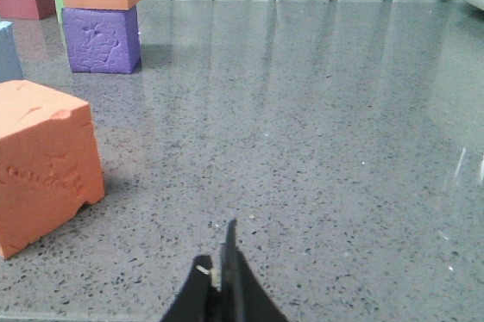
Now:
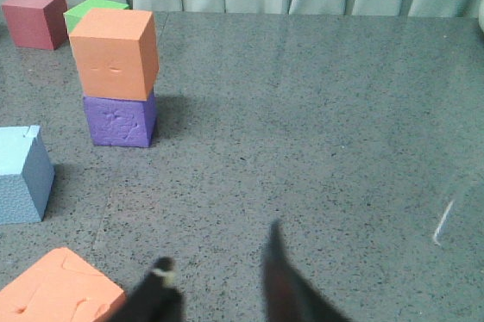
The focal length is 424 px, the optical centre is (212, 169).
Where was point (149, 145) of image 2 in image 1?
[132, 72]
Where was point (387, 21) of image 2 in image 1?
[373, 5]
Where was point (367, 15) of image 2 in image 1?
[353, 1]
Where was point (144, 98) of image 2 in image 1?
[126, 7]
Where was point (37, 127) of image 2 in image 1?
[8, 23]
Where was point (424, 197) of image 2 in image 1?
[429, 101]
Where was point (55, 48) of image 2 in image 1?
[41, 18]
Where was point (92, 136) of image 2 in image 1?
[71, 61]
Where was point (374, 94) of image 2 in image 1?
[365, 42]
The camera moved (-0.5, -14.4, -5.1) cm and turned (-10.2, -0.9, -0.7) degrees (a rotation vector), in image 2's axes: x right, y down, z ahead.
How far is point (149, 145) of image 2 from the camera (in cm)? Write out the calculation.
Match in image 1: (132, 72)
Lens distortion: small
With the camera's turn undone = (132, 72) rotated by (10.2, 0.9, 0.7) degrees = (136, -12)
Disparity in y = -12 − 145 = -157 px
Pixels from centre = -12 − 169 = -181 px
Depth = (focal length × move down − pixels from centre × move ahead) / disparity = (424 × (-14.4) − (-181) × (-5.1)) / (-157) = (-6105.6 − 923.1) / (-157) = -7028.7 / (-157) = 44.8 cm
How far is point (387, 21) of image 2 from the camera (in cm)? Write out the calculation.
Match in image 1: (373, 5)
Lens distortion: small
With the camera's turn undone = (373, 5) rotated by (10.2, 0.9, 0.7) degrees = (399, -88)
Disparity in y = -88 − 21 = -109 px
Pixels from centre = -88 − 169 = -257 px
Depth = (focal length × move down − pixels from centre × move ahead) / disparity = (424 × (-14.4) − (-257) × (-5.1)) / (-109) = (-6105.6 − 1310.7) / (-109) = -7416.3 / (-109) = 68.0 cm
